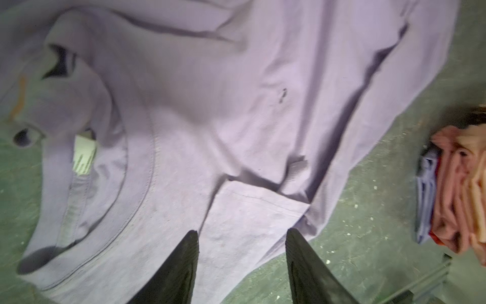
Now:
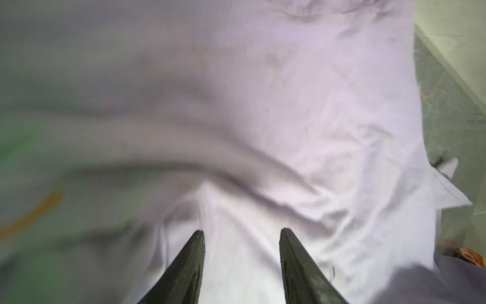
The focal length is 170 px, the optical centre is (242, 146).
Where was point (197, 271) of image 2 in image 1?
on the gripper
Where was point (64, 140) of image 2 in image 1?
out of view
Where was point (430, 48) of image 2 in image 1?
out of view
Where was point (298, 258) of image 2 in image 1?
on the gripper
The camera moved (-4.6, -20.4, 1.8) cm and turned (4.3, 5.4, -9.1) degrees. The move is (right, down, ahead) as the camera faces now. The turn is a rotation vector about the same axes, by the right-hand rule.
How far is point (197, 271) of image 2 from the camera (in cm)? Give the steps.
In image 1: it moves with the camera, so can't triangulate
Estimated depth ≈ 8.2 cm
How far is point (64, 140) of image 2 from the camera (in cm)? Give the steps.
In image 1: out of view, so can't triangulate
Estimated depth ≈ 7.4 cm
